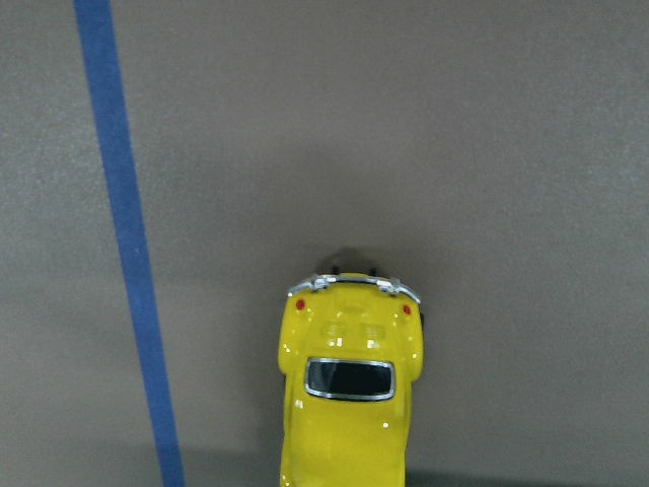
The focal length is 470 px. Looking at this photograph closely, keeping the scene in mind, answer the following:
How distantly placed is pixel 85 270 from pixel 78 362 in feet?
0.142

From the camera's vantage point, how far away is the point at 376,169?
14.2cm

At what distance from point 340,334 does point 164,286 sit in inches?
2.67

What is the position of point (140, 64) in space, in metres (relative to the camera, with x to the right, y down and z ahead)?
(-0.052, -0.051, 0.133)

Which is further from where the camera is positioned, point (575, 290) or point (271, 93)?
point (575, 290)

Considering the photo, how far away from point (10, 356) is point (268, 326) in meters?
0.105

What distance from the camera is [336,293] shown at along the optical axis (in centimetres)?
14.2

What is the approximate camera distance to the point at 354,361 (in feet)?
0.441

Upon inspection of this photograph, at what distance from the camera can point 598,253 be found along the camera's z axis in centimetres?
14.9

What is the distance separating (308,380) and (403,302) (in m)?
0.037

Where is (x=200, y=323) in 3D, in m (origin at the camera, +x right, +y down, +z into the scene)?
(-0.045, 0.030, 0.170)

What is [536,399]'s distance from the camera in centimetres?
17.7

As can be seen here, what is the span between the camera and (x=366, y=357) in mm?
135

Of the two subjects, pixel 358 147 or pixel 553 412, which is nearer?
pixel 358 147

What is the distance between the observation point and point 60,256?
162mm

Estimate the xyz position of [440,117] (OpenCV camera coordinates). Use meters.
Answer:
(0.033, -0.036, 0.134)

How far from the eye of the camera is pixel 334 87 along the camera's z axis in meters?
0.133

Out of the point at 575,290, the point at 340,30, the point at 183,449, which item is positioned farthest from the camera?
the point at 183,449

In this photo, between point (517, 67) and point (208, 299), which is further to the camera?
point (208, 299)

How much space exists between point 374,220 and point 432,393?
0.247ft

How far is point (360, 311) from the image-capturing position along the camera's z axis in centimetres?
13.9

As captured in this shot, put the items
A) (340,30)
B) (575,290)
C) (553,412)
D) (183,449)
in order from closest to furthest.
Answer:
1. (340,30)
2. (575,290)
3. (553,412)
4. (183,449)

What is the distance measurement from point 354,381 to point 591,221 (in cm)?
8.8
